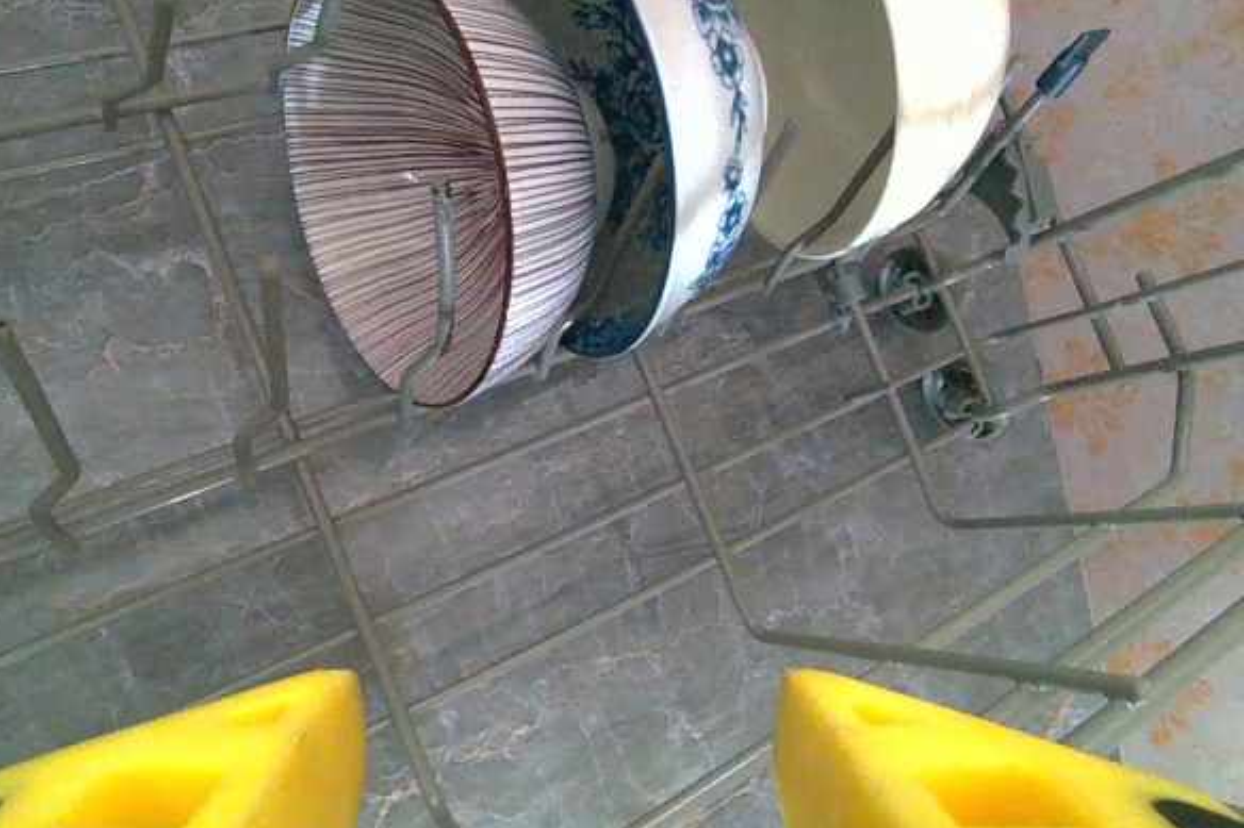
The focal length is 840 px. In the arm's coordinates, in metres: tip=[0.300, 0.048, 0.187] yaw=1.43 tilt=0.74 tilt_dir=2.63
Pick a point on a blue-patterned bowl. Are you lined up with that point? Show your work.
Blue-patterned bowl: at (701, 105)
Going straight down, the gripper lands at: (394, 633)
Offset right in the image ≈ 0.041 m
Offset up in the image ≈ 0.109 m
Image right, in the arm's axes = (cos(yaw), sin(yaw)) = (cos(1.43), sin(1.43)) = (0.140, 0.990)
Image up, in the arm's axes = (-sin(yaw), cos(yaw)) = (-0.990, 0.140)
Move = offset right × image right + offset up × image up = 0.041 × (0.140, 0.990) + 0.109 × (-0.990, 0.140) = (-0.102, 0.056) m
Goal = tip + move = (0.300, 0.048) + (-0.102, 0.056) = (0.198, 0.104) m
Length of the move = √((-0.102)² + 0.056²) = 0.116 m
Lined up (within 0.02 m)? 0.116 ≥ 0.02, so no
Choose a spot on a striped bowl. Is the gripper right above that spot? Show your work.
Striped bowl: at (431, 86)
Going straight down, the gripper lands at: (394, 633)
Offset right in the image ≈ -0.004 m
Offset up in the image ≈ 0.151 m
Image right, in the arm's axes = (cos(yaw), sin(yaw)) = (cos(1.43), sin(1.43)) = (0.140, 0.990)
Image up, in the arm's axes = (-sin(yaw), cos(yaw)) = (-0.990, 0.140)
Move = offset right × image right + offset up × image up = -0.004 × (0.140, 0.990) + 0.151 × (-0.990, 0.140) = (-0.150, 0.017) m
Goal = tip + move = (0.300, 0.048) + (-0.150, 0.017) = (0.150, 0.065) m
Length of the move = √((-0.150)² + 0.017²) = 0.151 m
Lined up (within 0.02 m)? 0.151 ≥ 0.02, so no
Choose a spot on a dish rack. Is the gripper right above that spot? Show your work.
Dish rack: at (919, 288)
Going straight down, the gripper lands at: (394, 633)
Offset right in the image ≈ 0.188 m
Offset up in the image ≈ 0.125 m
Image right, in the arm's axes = (cos(yaw), sin(yaw)) = (cos(1.43), sin(1.43)) = (0.140, 0.990)
Image up, in the arm's axes = (-sin(yaw), cos(yaw)) = (-0.990, 0.140)
Move = offset right × image right + offset up × image up = 0.188 × (0.140, 0.990) + 0.125 × (-0.990, 0.140) = (-0.097, 0.204) m
Goal = tip + move = (0.300, 0.048) + (-0.097, 0.204) = (0.203, 0.252) m
Length of the move = √((-0.097)² + 0.204²) = 0.226 m
Lined up (within 0.02 m)? 0.226 ≥ 0.02, so no
